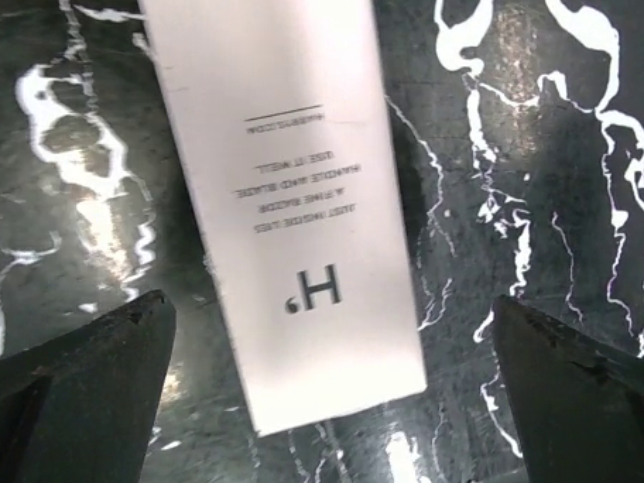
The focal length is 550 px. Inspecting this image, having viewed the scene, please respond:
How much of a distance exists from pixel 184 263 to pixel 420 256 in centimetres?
8.3

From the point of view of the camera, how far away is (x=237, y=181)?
14.6 cm

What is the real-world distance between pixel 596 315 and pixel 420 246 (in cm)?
8.2

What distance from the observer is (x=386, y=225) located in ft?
0.514

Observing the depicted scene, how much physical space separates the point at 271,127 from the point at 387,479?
15.8cm

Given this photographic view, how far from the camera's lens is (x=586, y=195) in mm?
200

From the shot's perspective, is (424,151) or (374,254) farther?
(424,151)

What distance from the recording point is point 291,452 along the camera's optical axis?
0.710 feet

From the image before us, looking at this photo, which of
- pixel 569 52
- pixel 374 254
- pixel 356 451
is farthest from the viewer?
pixel 356 451

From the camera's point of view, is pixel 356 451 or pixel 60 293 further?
pixel 356 451

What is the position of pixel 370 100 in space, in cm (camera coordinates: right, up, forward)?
(1.3, 3.8, 14.7)

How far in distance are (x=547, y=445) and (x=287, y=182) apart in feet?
0.290

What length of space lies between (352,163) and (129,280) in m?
0.089

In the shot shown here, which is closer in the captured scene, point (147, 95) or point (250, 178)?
point (250, 178)

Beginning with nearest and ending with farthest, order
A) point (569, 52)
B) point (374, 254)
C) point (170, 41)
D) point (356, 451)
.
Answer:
point (170, 41) → point (374, 254) → point (569, 52) → point (356, 451)

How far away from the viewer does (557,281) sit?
209 mm

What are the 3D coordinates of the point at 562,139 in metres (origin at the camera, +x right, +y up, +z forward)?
(0.086, 0.037, 0.193)

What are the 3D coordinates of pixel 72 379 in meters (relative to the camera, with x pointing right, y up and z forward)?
(-0.041, -0.023, 0.092)

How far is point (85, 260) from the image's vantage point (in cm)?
18.4

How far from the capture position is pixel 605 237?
0.206 meters

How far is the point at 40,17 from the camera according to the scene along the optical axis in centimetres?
16.2

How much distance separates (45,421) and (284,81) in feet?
0.309

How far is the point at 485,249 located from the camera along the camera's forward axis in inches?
7.92
